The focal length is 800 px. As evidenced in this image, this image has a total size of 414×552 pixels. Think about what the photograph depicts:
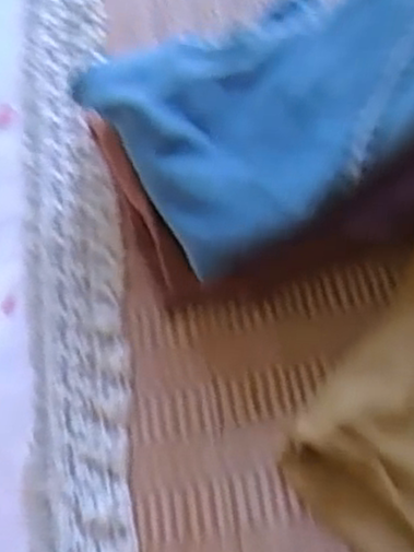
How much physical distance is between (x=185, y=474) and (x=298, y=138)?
20.1cm

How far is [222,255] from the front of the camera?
0.461 metres

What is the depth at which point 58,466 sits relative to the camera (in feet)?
1.546

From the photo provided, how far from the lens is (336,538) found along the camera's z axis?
1.392 ft

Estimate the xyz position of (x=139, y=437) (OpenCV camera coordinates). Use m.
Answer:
(-0.038, 0.090, 0.471)

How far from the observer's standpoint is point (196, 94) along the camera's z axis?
1.639ft

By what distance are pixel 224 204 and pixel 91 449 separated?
158 millimetres

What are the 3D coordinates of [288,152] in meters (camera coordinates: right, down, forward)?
(0.049, -0.073, 0.466)

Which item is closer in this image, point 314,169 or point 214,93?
point 314,169

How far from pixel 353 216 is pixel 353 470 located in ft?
0.446

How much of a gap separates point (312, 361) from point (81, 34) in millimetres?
334

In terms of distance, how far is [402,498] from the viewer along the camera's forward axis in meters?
0.418

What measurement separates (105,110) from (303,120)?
126 millimetres

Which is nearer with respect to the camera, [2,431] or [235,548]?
[235,548]

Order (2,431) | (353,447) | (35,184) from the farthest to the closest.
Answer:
(35,184), (2,431), (353,447)

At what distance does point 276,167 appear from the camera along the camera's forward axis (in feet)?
1.514

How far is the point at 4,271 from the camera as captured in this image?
549 millimetres

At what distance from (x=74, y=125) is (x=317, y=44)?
0.192 meters

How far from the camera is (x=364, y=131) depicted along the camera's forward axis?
458mm

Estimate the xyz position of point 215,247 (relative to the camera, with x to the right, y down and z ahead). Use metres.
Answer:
(0.005, -0.017, 0.456)

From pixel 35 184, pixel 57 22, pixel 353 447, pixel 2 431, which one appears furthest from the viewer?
pixel 57 22

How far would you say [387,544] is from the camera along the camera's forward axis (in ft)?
1.365
